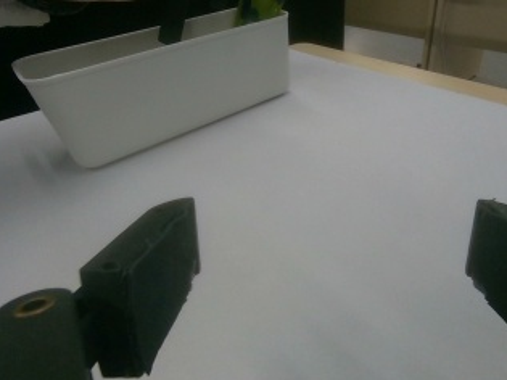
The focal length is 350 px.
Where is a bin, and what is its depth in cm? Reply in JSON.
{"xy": [160, 79], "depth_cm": 34.0}
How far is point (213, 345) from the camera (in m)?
0.194
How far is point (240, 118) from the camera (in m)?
0.414
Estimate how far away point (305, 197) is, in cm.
29.0
